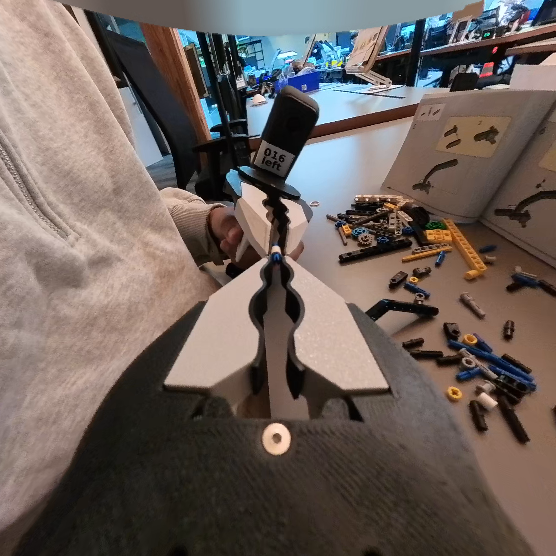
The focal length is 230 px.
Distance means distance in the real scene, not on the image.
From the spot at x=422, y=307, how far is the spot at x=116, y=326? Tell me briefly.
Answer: Just about 24.7 centimeters.
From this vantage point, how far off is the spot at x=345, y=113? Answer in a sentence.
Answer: It's 84.1 centimeters away.
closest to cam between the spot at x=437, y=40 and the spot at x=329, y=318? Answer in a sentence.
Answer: The spot at x=329, y=318 sits closer.
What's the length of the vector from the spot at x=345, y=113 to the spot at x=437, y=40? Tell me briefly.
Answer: Straight line: 361.2 centimeters.
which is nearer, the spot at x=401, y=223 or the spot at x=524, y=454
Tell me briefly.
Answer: The spot at x=524, y=454, it seems.
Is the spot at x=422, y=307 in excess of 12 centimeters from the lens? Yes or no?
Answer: Yes
